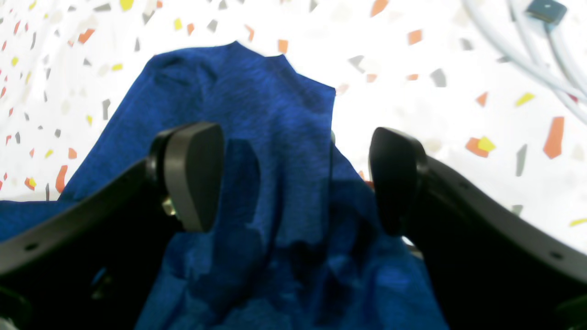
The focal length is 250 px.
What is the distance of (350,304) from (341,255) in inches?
1.29

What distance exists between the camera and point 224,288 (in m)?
0.13

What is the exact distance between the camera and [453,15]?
13.0cm

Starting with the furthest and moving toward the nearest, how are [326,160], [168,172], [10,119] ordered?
[10,119] → [326,160] → [168,172]

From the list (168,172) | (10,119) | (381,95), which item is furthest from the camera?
(10,119)

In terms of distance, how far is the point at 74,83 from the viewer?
0.18m

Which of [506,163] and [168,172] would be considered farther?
[506,163]

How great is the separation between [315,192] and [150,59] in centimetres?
13.9

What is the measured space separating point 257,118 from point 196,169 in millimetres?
59

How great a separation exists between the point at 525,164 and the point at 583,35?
2.66 inches

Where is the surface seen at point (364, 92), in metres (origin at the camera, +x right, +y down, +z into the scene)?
(0.039, -0.040, 0.140)

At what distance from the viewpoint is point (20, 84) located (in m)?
0.19

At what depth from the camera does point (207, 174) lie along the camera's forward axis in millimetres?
86

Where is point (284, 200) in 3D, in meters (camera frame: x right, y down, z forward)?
(-0.005, 0.016, 0.117)

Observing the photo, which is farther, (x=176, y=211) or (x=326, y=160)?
(x=326, y=160)

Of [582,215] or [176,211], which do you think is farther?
[582,215]

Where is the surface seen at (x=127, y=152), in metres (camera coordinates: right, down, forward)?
(-0.109, -0.008, 0.164)

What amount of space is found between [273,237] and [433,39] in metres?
0.13

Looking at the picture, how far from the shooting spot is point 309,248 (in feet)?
0.37

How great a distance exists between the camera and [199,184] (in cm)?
8.0

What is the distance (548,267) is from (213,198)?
88 mm

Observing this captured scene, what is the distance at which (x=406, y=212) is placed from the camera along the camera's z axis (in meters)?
0.08

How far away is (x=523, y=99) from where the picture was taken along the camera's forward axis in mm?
123
